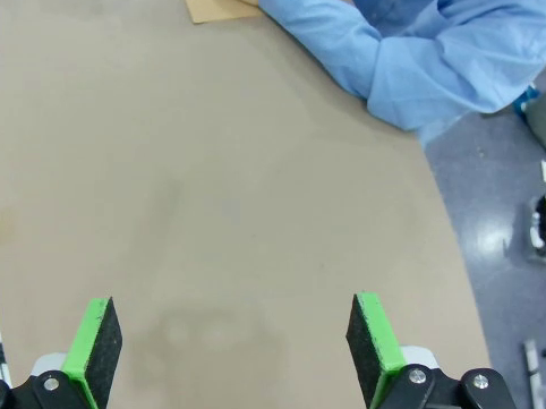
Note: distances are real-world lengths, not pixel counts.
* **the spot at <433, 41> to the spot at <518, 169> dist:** 161.2 cm.
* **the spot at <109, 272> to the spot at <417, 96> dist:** 44.1 cm.
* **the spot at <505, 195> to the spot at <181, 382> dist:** 177.8 cm.
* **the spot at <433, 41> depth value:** 51.5 cm.
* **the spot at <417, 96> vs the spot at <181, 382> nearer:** The spot at <181, 382>.
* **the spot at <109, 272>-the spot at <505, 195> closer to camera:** The spot at <109, 272>.
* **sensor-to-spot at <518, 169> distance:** 178.5 cm.
